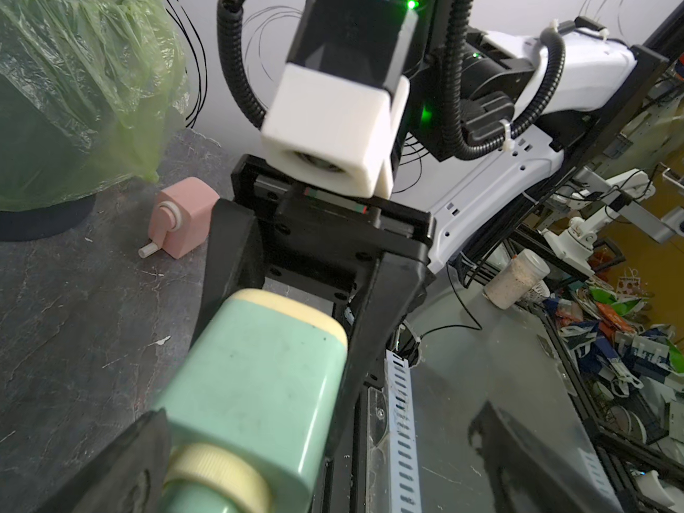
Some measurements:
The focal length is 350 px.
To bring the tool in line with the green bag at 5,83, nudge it left.
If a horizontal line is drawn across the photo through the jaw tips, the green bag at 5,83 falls above it.
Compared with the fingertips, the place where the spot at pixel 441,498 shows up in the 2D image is lower.
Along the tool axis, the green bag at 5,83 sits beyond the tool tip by 0.187 metres.
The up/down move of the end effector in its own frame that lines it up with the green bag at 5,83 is 0.062 metres up.
